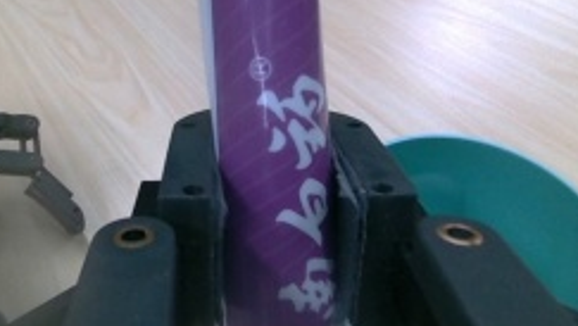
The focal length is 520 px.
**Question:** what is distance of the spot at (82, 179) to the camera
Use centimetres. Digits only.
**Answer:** 32.5

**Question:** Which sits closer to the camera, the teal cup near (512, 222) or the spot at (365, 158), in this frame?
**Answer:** spot at (365, 158)

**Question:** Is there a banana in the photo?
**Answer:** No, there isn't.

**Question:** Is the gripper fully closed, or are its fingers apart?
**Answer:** Its fingers are apart, with an object held between them.

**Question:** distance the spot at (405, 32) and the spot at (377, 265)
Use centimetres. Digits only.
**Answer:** 35.8

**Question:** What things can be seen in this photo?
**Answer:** Black gripper, purple package with white writing, round teal object, dark jointed object, light wood-look surface

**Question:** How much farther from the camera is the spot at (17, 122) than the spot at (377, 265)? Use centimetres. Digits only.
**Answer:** 19.5

